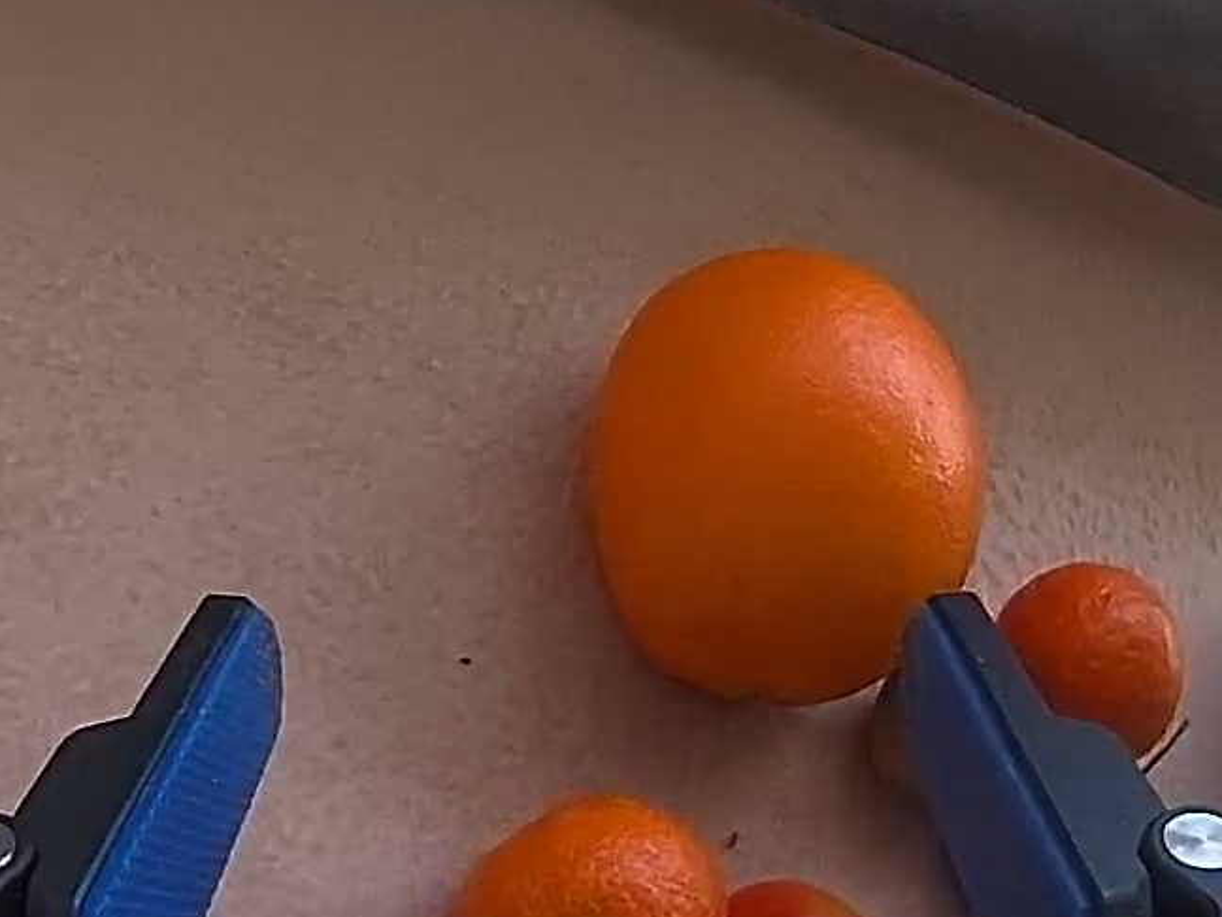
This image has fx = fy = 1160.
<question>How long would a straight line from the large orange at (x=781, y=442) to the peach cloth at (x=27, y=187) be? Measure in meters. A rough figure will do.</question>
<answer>about 0.13 m</answer>
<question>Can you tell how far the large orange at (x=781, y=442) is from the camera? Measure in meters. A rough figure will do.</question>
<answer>about 0.16 m</answer>
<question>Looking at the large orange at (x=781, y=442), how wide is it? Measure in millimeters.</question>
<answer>about 61 mm</answer>
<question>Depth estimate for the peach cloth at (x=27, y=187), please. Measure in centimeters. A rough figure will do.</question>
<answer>about 18 cm</answer>
